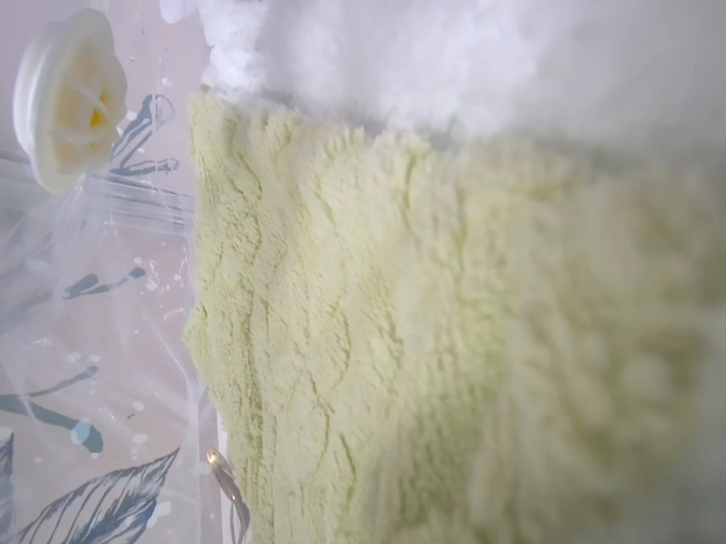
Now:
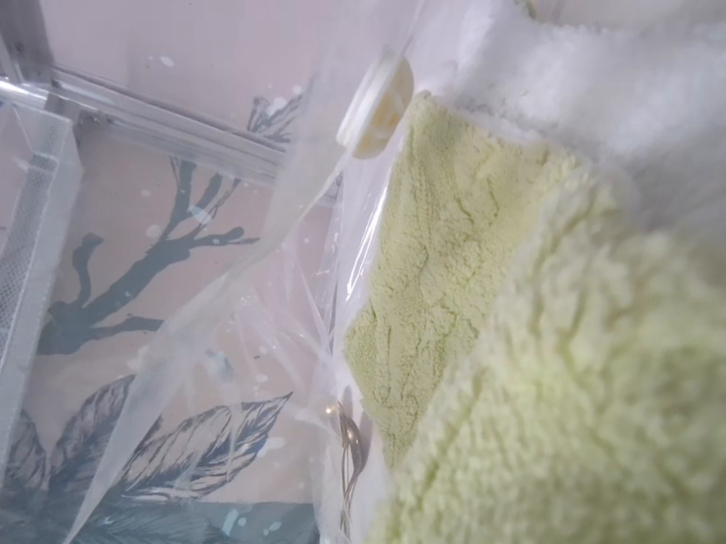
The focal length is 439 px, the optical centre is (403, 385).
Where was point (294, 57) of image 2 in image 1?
hidden
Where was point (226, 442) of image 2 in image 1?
[104, 519]
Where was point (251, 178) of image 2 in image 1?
[101, 219]
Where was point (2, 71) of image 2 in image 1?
out of view
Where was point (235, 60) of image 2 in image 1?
hidden
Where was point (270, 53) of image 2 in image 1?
hidden
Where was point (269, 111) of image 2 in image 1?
hidden
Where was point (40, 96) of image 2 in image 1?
out of view
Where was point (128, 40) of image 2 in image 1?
out of view
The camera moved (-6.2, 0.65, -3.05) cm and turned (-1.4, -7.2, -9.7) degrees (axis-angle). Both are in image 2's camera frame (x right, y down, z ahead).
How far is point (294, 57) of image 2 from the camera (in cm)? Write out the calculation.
In image 1: hidden, so can't triangulate
Depth ≈ 53.5 cm
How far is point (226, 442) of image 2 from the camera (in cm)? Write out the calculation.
In image 1: (104, 519)
Lens distortion: small, but non-square pixels can throw off triangulation
Depth ≈ 57.0 cm
